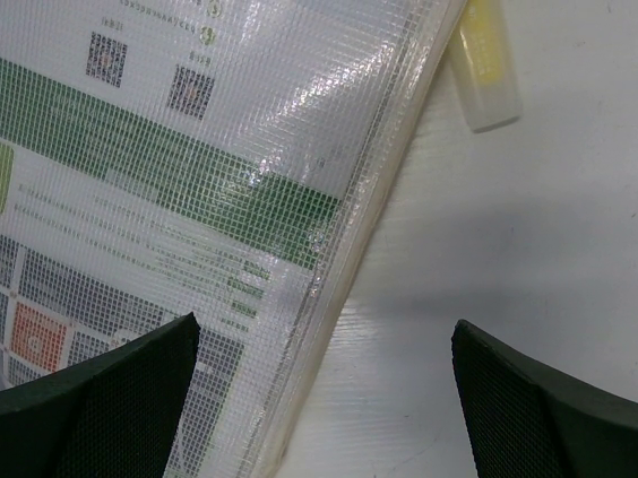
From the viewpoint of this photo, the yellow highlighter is 7 inches away.
